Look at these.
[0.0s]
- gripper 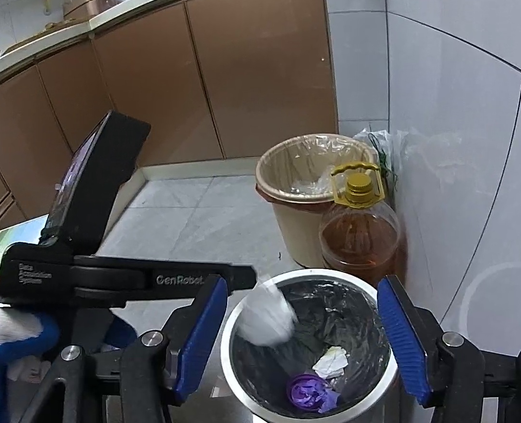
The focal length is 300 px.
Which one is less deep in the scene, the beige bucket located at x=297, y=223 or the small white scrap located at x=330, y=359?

The small white scrap

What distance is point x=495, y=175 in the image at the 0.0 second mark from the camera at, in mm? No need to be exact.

161 mm

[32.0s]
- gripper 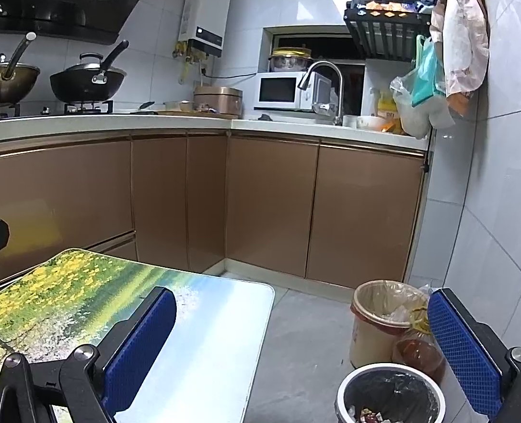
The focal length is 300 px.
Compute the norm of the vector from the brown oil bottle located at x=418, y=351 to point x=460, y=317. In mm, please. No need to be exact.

822 mm

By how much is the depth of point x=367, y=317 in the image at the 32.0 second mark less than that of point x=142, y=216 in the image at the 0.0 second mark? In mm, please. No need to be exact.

355 mm

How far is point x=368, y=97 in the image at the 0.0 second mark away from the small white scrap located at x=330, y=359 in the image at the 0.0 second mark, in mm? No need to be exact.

644 mm

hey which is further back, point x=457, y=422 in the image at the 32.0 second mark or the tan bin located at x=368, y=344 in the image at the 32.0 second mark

The tan bin located at x=368, y=344 in the image at the 32.0 second mark

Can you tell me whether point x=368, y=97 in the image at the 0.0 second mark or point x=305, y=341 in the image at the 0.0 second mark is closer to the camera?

Point x=305, y=341 in the image at the 0.0 second mark

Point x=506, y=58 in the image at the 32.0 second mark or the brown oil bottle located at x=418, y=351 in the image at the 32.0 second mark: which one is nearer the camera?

Point x=506, y=58 in the image at the 32.0 second mark

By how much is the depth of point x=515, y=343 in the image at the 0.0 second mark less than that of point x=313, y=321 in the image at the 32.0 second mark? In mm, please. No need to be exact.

1094 mm

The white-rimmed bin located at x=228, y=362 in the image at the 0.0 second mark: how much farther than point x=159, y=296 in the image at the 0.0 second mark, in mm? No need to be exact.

238 mm

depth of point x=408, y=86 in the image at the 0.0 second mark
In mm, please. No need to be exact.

444 mm

